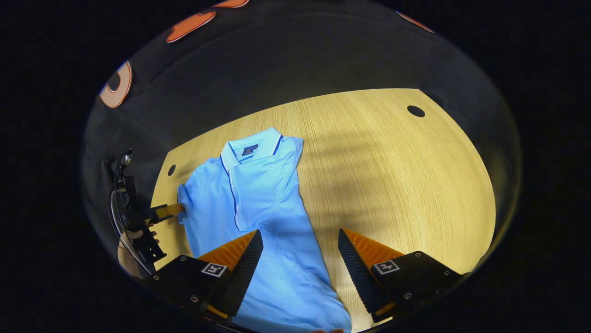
Tell me the distance between the surface at (191,234) and the surface at (395,86).
A) 747 millimetres B) 1244 millimetres
A) 747 millimetres
Taking depth into account, what's the distance between the surface at (212,219) and the surface at (209,158)?
A) 351 millimetres B) 1207 millimetres C) 651 millimetres D) 189 millimetres
D) 189 millimetres
From the surface at (331,64), how far is the surface at (311,256)?
A) 458 millimetres B) 136 millimetres C) 250 millimetres
A) 458 millimetres
How far back from the lens is the surface at (212,219)?
A) 266 millimetres B) 157 millimetres
A) 266 millimetres
Determine whether the surface at (209,158) is located at a distance greater than 800 millimetres from the camera.
A) No B) Yes
A) No
